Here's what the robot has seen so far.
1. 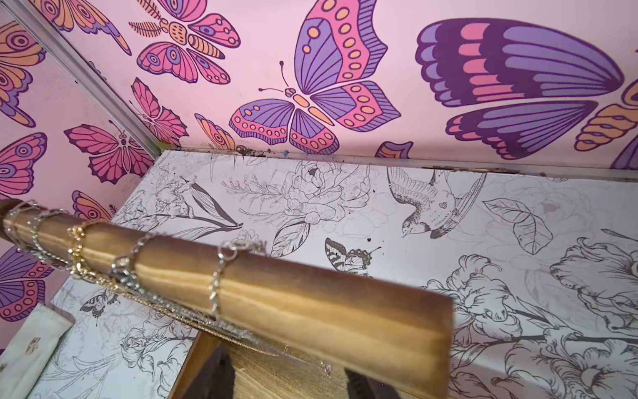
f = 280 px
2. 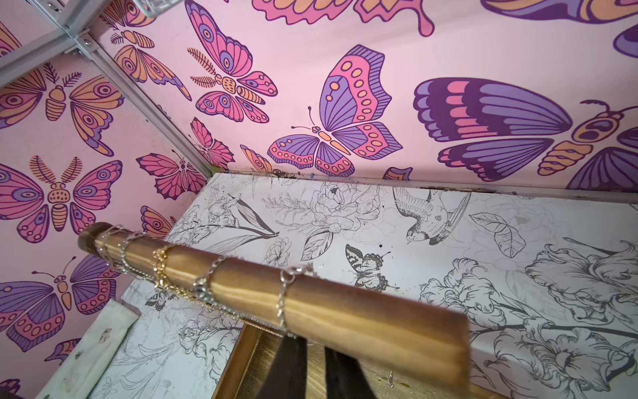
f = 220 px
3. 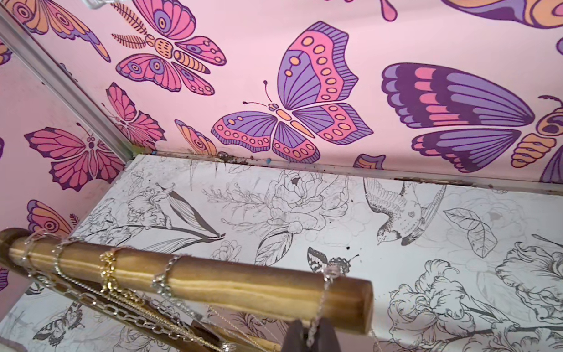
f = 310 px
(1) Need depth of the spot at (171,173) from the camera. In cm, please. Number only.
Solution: 63.4
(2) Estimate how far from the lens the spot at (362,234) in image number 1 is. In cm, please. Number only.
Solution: 35.2
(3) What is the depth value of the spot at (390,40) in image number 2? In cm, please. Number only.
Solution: 26.3
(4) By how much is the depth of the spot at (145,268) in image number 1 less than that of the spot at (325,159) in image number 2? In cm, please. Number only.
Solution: 38.8
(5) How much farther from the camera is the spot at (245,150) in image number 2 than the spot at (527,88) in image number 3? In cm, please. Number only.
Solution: 28.3
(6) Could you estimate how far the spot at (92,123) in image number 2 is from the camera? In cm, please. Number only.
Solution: 50.8
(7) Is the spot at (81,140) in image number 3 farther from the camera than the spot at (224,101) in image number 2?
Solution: yes
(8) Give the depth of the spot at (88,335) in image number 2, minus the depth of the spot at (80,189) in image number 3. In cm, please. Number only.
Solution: -24.9
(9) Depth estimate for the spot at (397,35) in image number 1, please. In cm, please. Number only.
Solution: 30.0
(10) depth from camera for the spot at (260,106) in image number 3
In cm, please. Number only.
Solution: 48.3
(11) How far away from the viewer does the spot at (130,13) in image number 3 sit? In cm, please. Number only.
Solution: 45.1
